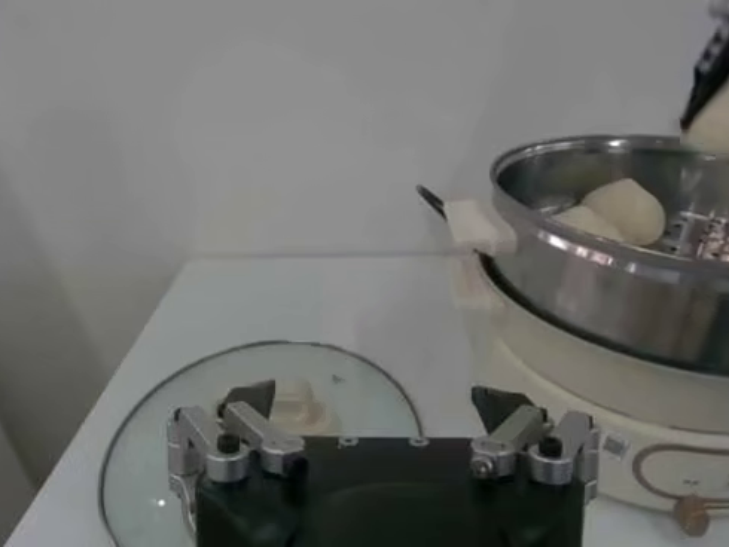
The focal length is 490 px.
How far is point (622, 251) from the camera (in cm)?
30.8
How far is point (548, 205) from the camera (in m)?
0.50
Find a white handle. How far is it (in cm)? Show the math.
Location: (484, 232)
Edges: (447, 220), (515, 234)
Size in the image = sqrt((515 - 447)^2 + (234 - 220)^2) = 69 px
Real size: about 5.8 cm
Depth = focal length * real size / size in the image = 490 * 5.8 / 69 = 41.2 cm
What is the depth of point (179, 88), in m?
0.64
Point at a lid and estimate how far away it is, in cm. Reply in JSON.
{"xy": [338, 397], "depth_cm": 49.8}
